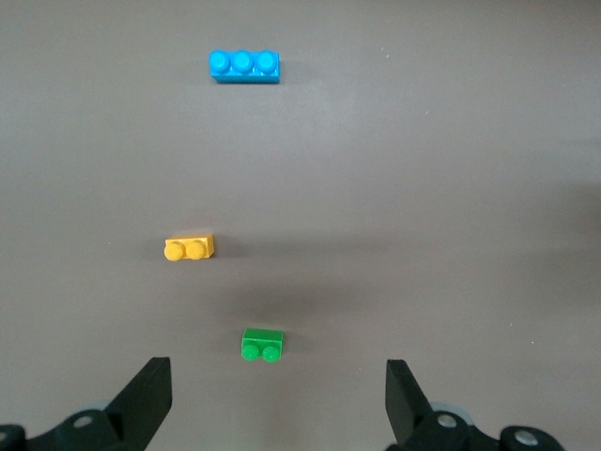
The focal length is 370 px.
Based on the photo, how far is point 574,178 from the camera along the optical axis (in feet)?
1.88

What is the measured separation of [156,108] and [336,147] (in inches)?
10.85

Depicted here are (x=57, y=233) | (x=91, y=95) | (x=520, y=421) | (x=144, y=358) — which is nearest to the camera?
(x=91, y=95)

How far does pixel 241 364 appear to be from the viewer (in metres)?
0.62

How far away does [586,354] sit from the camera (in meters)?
0.63

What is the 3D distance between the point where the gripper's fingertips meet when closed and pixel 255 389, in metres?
0.52

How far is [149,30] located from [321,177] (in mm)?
325

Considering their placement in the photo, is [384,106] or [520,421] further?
[520,421]

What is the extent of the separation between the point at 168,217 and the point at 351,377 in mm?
407

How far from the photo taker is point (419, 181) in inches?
22.39

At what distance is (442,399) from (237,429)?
0.37 meters

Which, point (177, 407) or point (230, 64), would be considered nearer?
point (230, 64)

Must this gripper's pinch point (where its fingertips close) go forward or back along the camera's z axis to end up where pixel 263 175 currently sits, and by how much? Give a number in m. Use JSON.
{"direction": "forward", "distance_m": 0.397}

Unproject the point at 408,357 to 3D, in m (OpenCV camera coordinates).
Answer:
(0.180, 0.220, 0.624)

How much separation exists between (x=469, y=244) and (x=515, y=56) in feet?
0.95

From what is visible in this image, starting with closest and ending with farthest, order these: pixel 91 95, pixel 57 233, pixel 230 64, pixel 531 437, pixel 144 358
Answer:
pixel 531 437 < pixel 230 64 < pixel 91 95 < pixel 57 233 < pixel 144 358

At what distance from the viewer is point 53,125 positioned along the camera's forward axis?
0.54m

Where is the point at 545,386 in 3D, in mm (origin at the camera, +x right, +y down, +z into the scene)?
(430, 279, 641)

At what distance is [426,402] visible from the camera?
0.12m

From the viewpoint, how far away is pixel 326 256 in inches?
23.11

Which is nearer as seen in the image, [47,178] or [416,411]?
[416,411]

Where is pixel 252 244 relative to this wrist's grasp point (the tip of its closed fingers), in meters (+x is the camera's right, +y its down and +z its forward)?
(-0.071, -0.038, 0.417)

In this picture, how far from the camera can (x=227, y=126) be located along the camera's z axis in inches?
21.49

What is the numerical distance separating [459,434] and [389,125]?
50.7 centimetres

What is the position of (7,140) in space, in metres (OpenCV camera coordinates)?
(-0.444, -0.133, 0.540)

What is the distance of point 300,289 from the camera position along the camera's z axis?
597mm

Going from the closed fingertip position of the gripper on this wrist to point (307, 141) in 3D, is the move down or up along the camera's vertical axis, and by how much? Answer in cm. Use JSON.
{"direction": "up", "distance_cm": 19.6}
